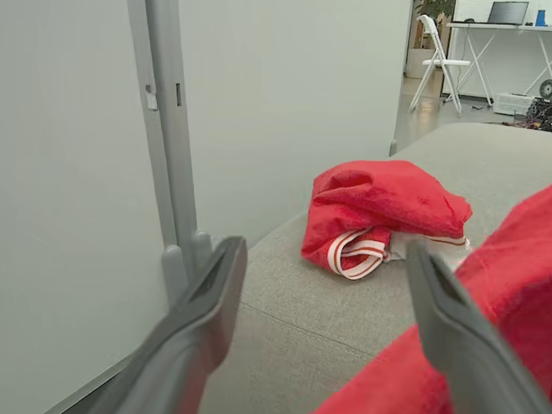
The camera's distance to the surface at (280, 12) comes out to 78.4 centimeters.
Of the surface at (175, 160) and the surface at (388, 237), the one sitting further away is the surface at (175, 160).
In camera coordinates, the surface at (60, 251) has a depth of 54.7 centimeters.
